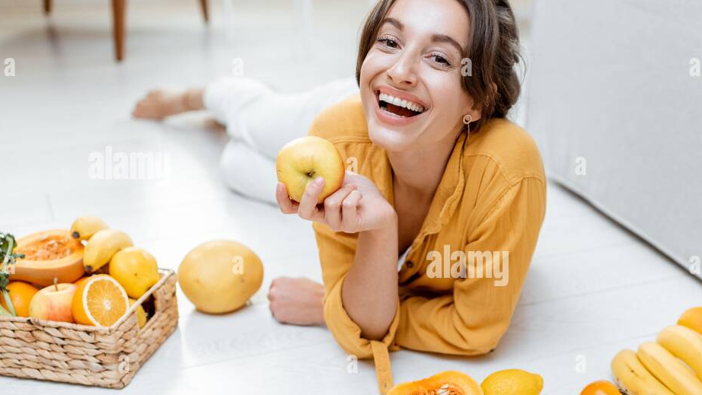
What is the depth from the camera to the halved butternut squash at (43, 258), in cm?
153.3
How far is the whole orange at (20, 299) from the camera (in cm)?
146.0
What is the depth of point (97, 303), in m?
1.438
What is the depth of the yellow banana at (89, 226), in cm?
157.2
